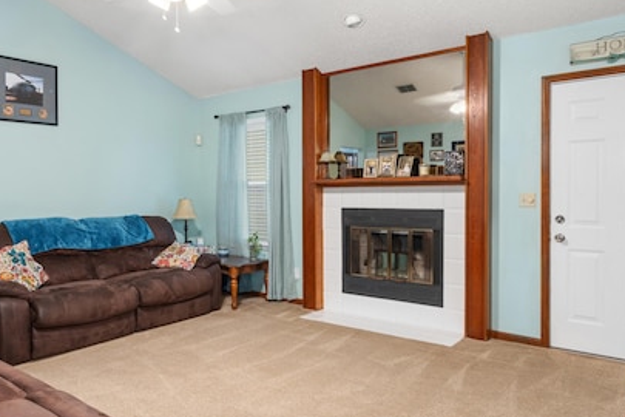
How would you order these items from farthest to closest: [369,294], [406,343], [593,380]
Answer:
[369,294] > [406,343] > [593,380]

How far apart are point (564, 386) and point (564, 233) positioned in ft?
4.01

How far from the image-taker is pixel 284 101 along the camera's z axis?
5.31m

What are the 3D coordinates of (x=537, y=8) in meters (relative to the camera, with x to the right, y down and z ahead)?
(1.59, -1.44, 3.75)

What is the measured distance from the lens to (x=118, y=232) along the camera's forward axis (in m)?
4.70

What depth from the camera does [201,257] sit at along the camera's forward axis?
4.92 meters

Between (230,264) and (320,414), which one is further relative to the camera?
(230,264)

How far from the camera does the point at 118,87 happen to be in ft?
16.8

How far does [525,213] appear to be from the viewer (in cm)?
414

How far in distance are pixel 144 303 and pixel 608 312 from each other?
3.60 meters

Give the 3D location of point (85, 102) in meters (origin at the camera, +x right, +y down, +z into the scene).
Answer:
(-2.37, -1.10, 4.80)

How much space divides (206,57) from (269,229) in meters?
1.97

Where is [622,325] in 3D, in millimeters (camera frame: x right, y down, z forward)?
(2185, 833, 3845)

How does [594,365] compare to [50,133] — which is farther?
[50,133]

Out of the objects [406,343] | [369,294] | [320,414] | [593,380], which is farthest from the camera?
[369,294]

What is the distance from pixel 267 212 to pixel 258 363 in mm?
2277

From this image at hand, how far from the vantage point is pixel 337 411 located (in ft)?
9.12

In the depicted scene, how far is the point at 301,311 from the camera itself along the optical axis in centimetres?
502

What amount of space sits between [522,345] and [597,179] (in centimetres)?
138

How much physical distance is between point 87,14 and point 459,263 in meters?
4.20

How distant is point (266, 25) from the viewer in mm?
4365

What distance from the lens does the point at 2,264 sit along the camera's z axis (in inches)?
141

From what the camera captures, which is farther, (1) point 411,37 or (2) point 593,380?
(1) point 411,37
